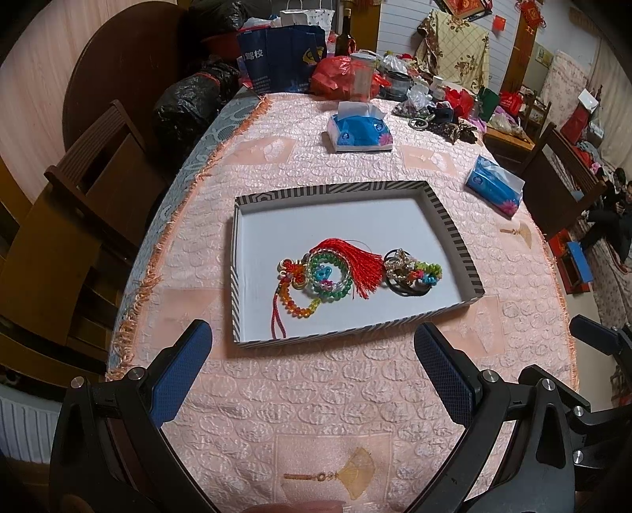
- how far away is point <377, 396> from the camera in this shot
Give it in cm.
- About 24.5 centimetres from the camera.
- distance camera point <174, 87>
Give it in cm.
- Point <174, 87> sits about 59.0 centimetres away.
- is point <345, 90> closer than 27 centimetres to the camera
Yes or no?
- No
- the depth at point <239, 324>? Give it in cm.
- Approximately 27.7 centimetres.
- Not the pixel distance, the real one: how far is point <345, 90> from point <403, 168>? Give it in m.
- That's roughly 0.358 metres.
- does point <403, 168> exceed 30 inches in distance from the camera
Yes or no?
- No
